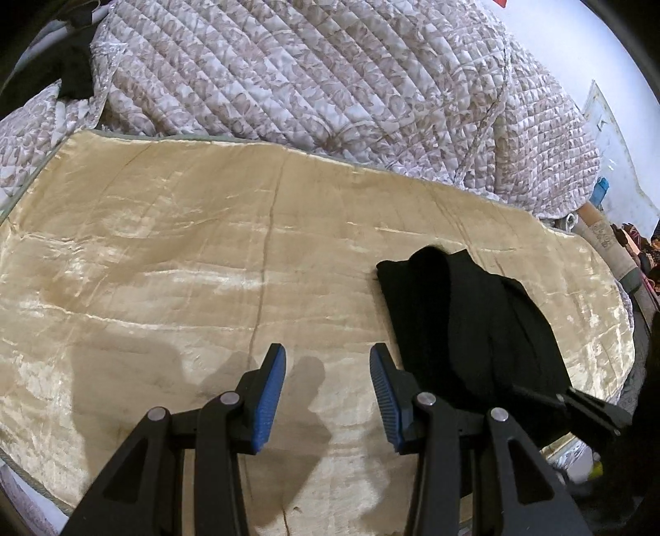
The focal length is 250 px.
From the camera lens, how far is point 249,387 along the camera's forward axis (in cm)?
8.4

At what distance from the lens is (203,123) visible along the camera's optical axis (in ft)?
1.089

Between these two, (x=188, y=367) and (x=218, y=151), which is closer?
(x=188, y=367)

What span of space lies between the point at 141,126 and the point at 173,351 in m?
0.431

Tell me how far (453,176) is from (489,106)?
0.190m

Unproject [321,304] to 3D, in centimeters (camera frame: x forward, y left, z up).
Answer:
(18.8, 0.3, -1.6)

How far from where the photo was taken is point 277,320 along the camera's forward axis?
171 millimetres

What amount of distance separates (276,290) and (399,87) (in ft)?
1.301

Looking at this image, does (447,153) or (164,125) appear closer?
(164,125)

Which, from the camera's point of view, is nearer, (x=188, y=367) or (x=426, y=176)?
(x=188, y=367)

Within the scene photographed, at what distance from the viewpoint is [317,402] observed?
140 millimetres

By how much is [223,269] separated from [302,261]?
66mm

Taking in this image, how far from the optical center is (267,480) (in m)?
0.102

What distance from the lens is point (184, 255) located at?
0.186 m

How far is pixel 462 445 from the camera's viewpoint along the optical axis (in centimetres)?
6.1

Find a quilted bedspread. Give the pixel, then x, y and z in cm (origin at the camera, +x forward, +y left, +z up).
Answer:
[309,74], at (31.9, 2.7, 34.9)

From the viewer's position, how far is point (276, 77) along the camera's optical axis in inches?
12.34

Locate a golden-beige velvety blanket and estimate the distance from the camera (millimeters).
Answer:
[165,256], 184 millimeters

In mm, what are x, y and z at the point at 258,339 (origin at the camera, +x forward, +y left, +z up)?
(159, 45, -37)
